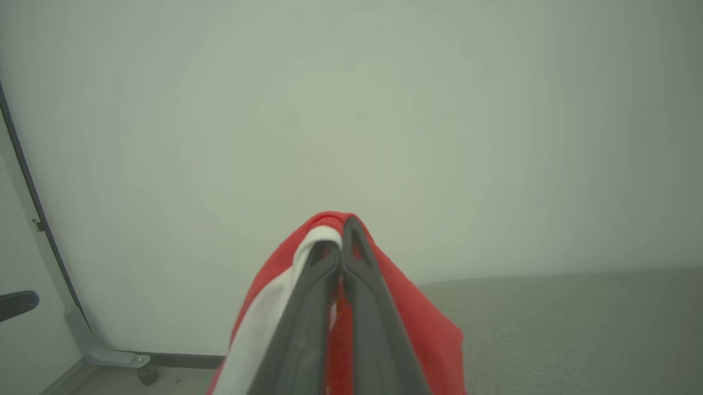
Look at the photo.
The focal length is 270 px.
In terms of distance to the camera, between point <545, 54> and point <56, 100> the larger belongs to point <56, 100>.
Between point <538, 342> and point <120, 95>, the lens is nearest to point <538, 342>.
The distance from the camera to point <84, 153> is 610 mm.
